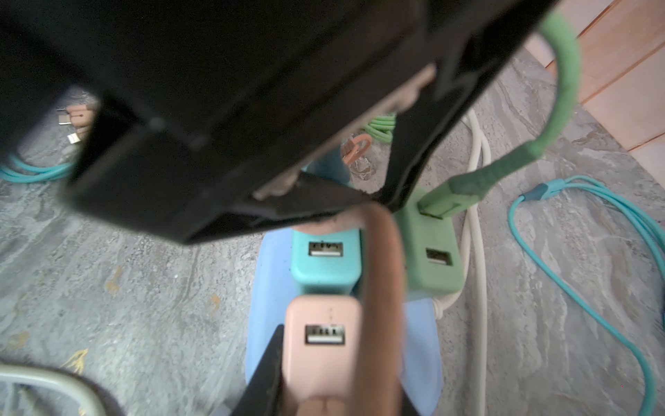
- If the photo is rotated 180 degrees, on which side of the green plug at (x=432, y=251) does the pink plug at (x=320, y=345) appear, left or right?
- Right
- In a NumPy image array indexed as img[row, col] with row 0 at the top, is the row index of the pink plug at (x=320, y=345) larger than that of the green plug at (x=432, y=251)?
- Yes
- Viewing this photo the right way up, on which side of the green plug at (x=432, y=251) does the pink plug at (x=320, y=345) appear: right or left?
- Left
